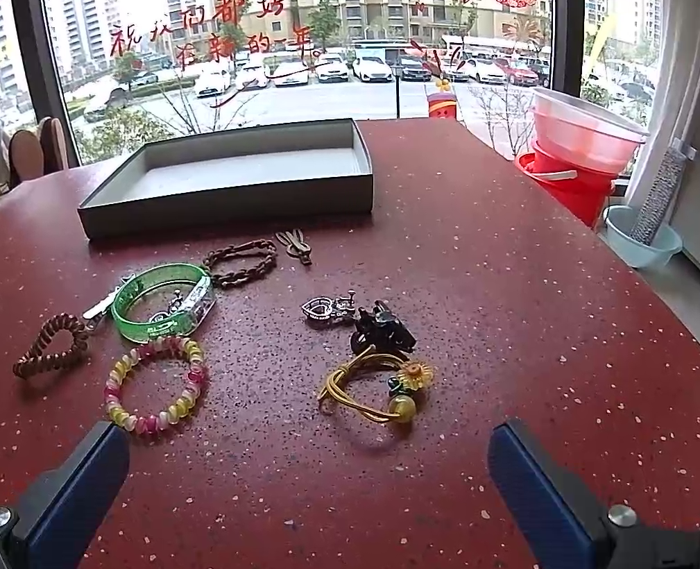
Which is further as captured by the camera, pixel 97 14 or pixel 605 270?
pixel 97 14

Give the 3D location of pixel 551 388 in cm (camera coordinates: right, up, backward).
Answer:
(11.6, -5.7, -21.9)

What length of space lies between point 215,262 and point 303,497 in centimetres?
21.4

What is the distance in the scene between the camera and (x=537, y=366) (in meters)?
0.233

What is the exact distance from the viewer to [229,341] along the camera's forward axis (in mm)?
257

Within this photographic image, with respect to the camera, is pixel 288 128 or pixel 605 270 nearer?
pixel 605 270

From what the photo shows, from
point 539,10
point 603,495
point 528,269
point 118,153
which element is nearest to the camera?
point 603,495

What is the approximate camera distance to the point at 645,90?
1242 mm

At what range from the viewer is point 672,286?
3.997 ft

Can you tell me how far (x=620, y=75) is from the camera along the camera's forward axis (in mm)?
1234

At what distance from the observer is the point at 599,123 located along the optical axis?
0.916 metres

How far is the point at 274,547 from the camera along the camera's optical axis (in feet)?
0.502

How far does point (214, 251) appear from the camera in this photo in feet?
1.089

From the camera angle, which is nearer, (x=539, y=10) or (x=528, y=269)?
(x=528, y=269)

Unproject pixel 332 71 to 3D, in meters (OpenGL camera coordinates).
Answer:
(-0.041, 0.661, -1.213)

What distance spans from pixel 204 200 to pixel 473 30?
120.8cm

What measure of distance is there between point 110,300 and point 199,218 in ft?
0.423

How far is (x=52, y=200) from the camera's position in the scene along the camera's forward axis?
0.489 metres

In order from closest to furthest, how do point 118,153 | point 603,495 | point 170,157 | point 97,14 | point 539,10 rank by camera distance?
point 603,495 < point 170,157 < point 97,14 < point 539,10 < point 118,153

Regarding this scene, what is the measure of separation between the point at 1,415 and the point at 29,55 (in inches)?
54.67

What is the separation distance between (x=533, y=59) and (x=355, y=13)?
0.615 m

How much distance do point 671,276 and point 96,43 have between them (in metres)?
2.141

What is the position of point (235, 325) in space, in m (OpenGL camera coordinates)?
(-0.074, -0.026, -0.269)
